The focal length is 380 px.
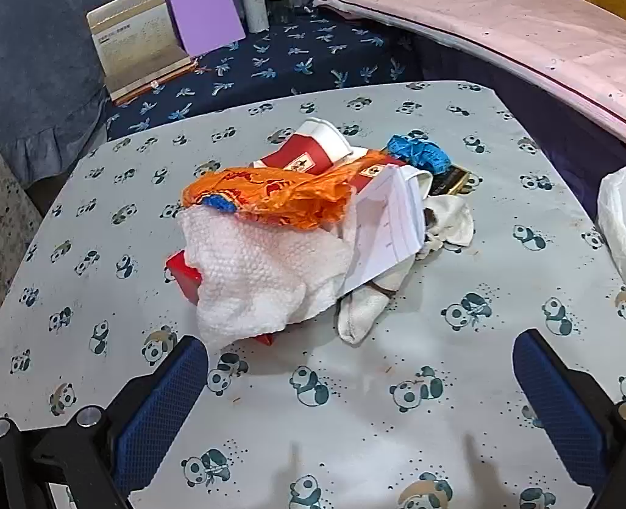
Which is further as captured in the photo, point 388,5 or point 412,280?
point 388,5

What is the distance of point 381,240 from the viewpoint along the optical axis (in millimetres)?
235

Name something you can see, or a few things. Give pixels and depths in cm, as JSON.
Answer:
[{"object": "book stand", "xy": [137, 40], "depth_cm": 74.7}, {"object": "purple card", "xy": [204, 13], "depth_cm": 78.7}, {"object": "panda-print cloth", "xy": [356, 415], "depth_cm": 22.5}, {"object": "dirty white sock", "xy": [366, 311], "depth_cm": 25.1}, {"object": "orange wrapper", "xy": [265, 195], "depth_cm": 20.0}]

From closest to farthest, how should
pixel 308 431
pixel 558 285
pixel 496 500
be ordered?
pixel 496 500 < pixel 308 431 < pixel 558 285

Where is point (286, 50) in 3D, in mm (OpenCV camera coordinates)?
(-68, -444, 740)

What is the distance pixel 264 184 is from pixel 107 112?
0.704 meters

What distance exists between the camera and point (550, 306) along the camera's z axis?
240mm

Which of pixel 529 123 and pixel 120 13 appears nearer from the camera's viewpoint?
pixel 529 123

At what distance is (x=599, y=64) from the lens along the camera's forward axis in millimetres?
424

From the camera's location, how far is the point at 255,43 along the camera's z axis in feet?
2.645

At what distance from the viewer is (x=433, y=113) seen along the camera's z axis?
429mm

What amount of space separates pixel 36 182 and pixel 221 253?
924 mm

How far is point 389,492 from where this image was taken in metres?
0.189

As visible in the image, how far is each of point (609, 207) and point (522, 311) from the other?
0.486 ft

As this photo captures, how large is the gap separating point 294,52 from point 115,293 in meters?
0.631

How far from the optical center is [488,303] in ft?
0.837

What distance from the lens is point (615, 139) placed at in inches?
16.17

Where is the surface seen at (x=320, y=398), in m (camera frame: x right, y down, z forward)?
(0.003, 0.096, 0.237)
